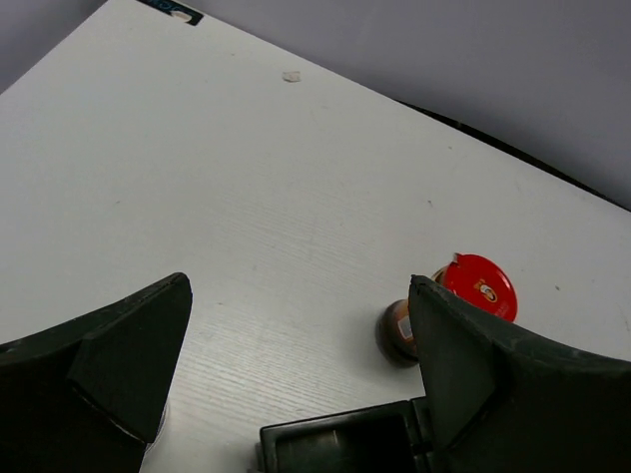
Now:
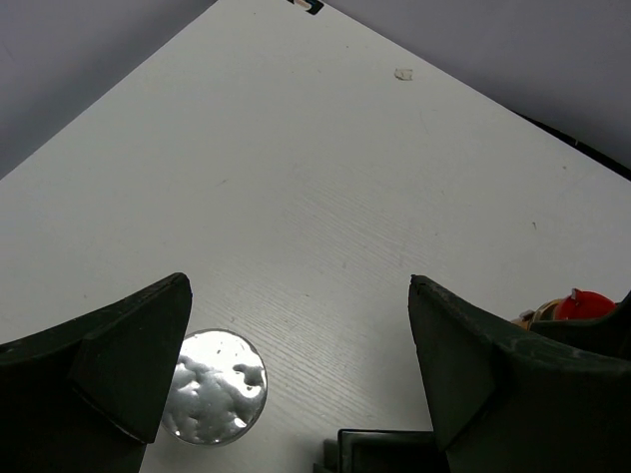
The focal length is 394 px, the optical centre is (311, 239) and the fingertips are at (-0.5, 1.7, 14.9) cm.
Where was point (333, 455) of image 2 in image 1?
[261, 455]
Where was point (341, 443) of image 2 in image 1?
[264, 440]
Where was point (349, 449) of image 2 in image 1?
[273, 444]
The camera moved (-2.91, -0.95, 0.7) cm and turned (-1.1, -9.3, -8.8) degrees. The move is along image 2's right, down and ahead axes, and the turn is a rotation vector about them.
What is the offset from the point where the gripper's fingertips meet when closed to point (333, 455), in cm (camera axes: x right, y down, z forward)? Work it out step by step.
Same point in image 1: (261, 455)
Lens distortion: small
Corrected for the turn = (261, 455) rotated by (1.1, 9.3, 8.8) degrees = (294, 437)
Disparity in x = 294 - 333 = -39 px
Pixels from centre = 294 - 311 = -17 px
Depth = (focal length * move right - pixels from centre * move ahead) / disparity = (394 * (-2.91) - (-17) * 0.7) / (-39) = (-1146.54 - (-11.9)) / (-39) = -1134.64 / (-39) = 29.1 cm
Right of the camera ≈ 1.7 cm
Down from the camera ≈ 16.1 cm
Offset = (right, down, depth) - fingertips = (1.7, 16.1, 29.1) - (-0.5, 1.7, 14.9) = (2.2, 14.4, 14.2) cm
Would closing now pinch that exact spot? no
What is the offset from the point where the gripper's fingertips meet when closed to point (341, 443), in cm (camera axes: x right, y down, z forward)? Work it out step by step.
Same point in image 1: (264, 440)
Lens distortion: small
Corrected for the turn = (264, 440) rotated by (1.1, 9.3, 8.8) degrees = (299, 424)
Disparity in x = 299 - 341 = -42 px
Pixels from centre = 299 - 311 = -12 px
Depth = (focal length * move right - pixels from centre * move ahead) / disparity = (394 * (-2.91) - (-12) * 0.7) / (-42) = (-1146.54 - (-8.4)) / (-42) = -1138.14 / (-42) = 27.1 cm
Right of the camera ≈ 2.1 cm
Down from the camera ≈ 14.2 cm
Offset = (right, down, depth) - fingertips = (2.1, 14.2, 27.1) - (-0.5, 1.7, 14.9) = (2.6, 12.5, 12.2) cm
Would closing now pinch that exact spot? no
